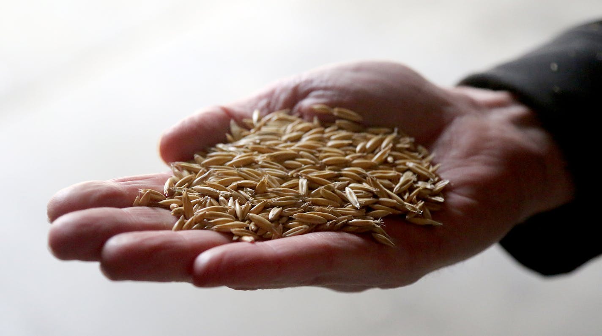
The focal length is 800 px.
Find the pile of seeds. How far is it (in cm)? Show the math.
Pixel: (302, 179)
Edge pixels: (140, 189), (447, 181)
Span in pixels = √((447 - 140)² + (189 - 181)²) = 307 px
True span ≈ 10.3 cm
Depth = focal length × true span / span in pixels = 800 × 10.3 / 307 = 26.8 cm
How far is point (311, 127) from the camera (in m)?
0.300
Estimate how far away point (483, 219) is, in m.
0.276
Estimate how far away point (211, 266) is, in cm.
21.9
